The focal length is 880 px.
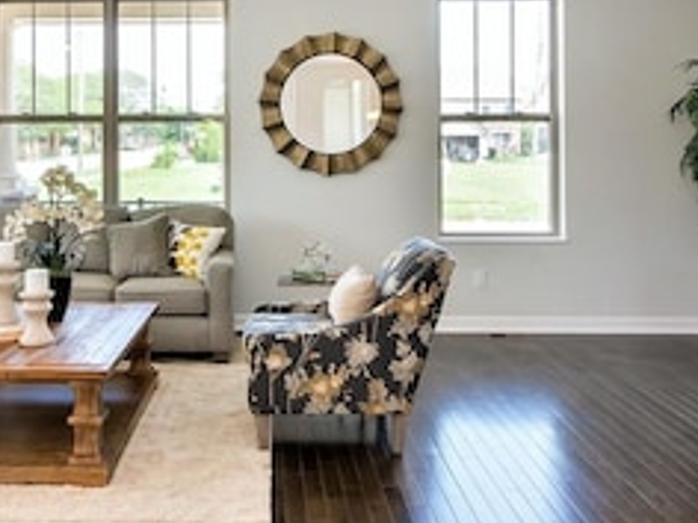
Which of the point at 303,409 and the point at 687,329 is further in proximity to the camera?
the point at 687,329

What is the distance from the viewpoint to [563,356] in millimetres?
5870

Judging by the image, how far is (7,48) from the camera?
6.08 meters

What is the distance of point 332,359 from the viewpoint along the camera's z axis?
12.5 feet

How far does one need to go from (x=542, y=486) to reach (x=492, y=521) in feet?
1.43

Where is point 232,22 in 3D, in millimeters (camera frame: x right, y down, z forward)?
(-845, -1708, 6115)

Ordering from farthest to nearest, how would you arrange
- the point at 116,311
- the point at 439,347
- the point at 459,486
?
the point at 439,347, the point at 116,311, the point at 459,486

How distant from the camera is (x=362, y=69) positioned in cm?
626

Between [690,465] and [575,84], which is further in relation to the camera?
[575,84]

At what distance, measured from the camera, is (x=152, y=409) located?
4.38 m

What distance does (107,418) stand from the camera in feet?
13.7

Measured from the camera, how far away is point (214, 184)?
631 cm

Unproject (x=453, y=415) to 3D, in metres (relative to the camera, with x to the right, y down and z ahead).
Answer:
(0.49, 0.75, 4.55)

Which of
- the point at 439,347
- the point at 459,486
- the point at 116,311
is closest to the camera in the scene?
the point at 459,486

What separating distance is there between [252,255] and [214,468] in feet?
9.35

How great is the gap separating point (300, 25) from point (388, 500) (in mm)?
3789

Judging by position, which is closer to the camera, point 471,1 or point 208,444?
point 208,444

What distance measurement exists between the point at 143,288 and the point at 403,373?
6.91ft

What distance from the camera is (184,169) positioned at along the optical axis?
6283mm

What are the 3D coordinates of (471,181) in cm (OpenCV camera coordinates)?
(86, -59, 659)

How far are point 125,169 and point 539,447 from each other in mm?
3557

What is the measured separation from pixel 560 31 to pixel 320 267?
8.10ft

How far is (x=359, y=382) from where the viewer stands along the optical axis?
3.84 m
